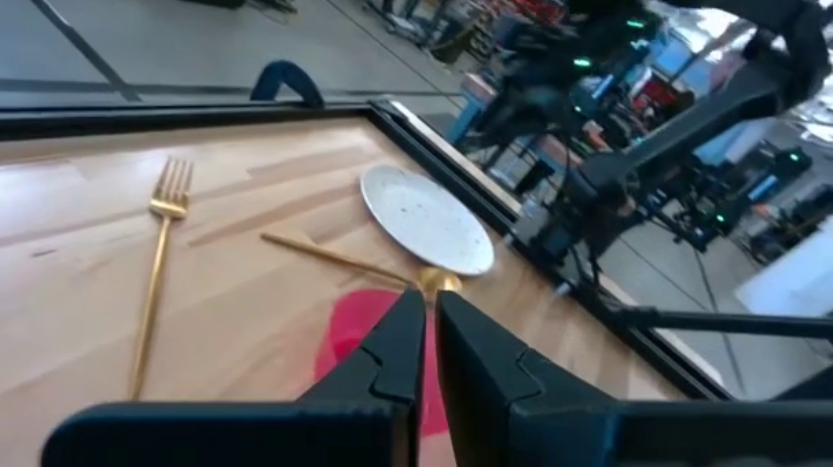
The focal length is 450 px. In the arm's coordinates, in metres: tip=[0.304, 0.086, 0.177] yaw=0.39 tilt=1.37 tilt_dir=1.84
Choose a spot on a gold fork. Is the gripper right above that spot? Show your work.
Gold fork: pixel (168, 205)
Where the gripper would land: below the image
Offset right in the image ≈ -0.118 m
Offset up in the image ≈ 0.236 m
Image right, in the arm's axes = (cos(yaw), sin(yaw)) = (cos(0.39), sin(0.39)) = (0.925, 0.380)
Image up, in the arm's axes = (-sin(yaw), cos(yaw)) = (-0.380, 0.925)
Move = offset right × image right + offset up × image up = -0.118 × (0.925, 0.380) + 0.236 × (-0.380, 0.925) = (-0.199, 0.173) m
New position = tip + move = (0.304, 0.086) + (-0.199, 0.173) = (0.105, 0.259) m
Distance to move = √((-0.199)² + 0.173²) = 0.264 m
Lined up (within 0.02 m)? 0.264 ≥ 0.02, so no
